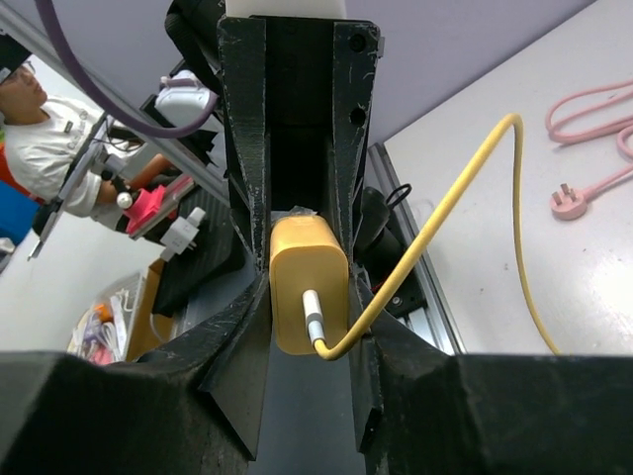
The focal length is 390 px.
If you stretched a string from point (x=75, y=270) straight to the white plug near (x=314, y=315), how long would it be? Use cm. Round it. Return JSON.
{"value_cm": 211}
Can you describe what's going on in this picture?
A black gripper is holding a yellow-orange block-shaped object with a yellow cable attached, near a white tabletop. A pink cable with a plug lies on the table. In the background, a person in a white shirt is beside some equipment, and there is a box of assorted items.
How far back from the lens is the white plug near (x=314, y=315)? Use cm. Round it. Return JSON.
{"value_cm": 12}
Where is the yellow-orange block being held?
Between the black gripper's jaws
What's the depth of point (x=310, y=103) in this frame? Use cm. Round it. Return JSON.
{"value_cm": 18}
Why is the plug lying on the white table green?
The plug on the white table is actually pink, not green.
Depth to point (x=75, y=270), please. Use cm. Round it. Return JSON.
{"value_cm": 185}
